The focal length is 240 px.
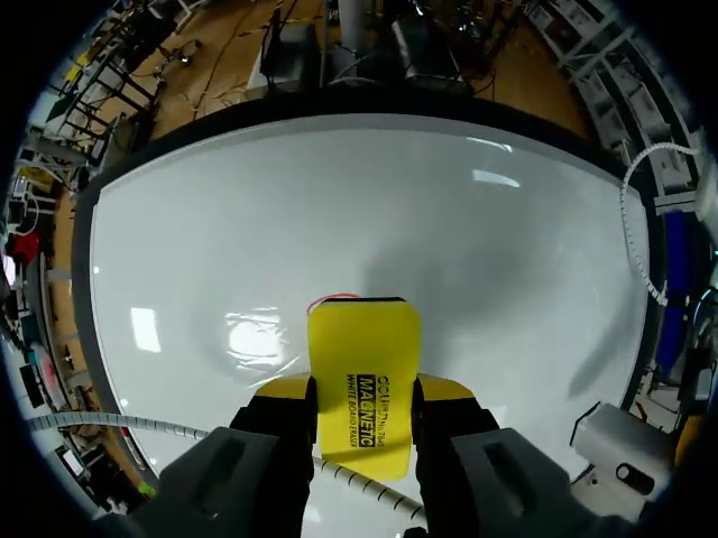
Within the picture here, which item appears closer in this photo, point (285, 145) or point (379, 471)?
point (379, 471)

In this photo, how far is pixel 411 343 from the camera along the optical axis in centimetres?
9.1

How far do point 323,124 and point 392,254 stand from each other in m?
0.119

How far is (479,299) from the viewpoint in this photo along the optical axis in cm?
16.9

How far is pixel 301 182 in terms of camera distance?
6.47 inches

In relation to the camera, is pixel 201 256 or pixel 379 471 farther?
pixel 201 256

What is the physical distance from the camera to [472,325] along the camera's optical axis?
170 mm

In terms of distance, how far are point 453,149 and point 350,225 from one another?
10.6cm

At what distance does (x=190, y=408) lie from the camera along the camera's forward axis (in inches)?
6.68

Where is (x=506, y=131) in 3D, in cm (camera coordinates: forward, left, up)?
(16.1, -13.2, 13.3)

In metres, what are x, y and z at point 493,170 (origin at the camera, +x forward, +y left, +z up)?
(0.164, -0.107, 0.087)

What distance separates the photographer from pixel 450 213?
16.6cm

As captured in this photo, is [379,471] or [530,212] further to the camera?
[530,212]

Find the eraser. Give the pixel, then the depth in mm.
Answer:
[362, 369], 91 mm

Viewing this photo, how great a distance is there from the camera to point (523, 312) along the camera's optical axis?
17.0 cm

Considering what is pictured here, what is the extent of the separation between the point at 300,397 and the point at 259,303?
0.355 ft

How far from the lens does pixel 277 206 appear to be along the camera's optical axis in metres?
0.165

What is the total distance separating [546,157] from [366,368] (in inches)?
9.82
